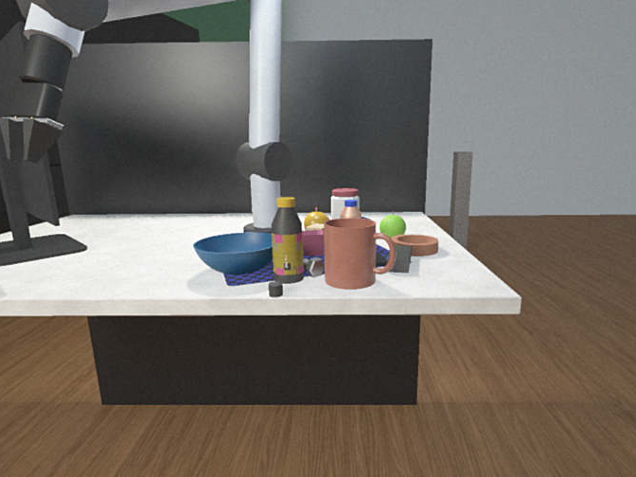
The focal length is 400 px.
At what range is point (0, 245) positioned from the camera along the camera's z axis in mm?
944

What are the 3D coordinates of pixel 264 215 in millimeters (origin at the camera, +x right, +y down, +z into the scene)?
(-125, -55, 949)

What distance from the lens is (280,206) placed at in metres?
0.657

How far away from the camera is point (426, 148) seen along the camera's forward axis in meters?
1.280

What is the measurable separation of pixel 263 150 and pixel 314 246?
252 mm

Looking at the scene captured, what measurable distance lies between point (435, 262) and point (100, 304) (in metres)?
0.589

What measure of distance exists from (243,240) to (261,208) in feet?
0.474

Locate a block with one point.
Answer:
(312, 242)

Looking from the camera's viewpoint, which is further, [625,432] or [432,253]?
[625,432]

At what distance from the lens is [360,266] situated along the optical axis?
63.4 cm

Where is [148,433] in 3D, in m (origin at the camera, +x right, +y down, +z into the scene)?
(-0.588, 0.679, 1.409)

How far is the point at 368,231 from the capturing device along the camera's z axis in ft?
2.060

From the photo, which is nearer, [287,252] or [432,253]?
[287,252]

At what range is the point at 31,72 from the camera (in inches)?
23.01

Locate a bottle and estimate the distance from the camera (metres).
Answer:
(287, 242), 0.657 metres

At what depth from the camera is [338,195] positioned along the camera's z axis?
1010 millimetres

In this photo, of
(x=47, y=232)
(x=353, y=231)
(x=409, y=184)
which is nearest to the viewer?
(x=353, y=231)

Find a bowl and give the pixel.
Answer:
(236, 244)

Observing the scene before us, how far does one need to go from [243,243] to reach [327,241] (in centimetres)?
24.4

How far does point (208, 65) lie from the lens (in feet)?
4.135
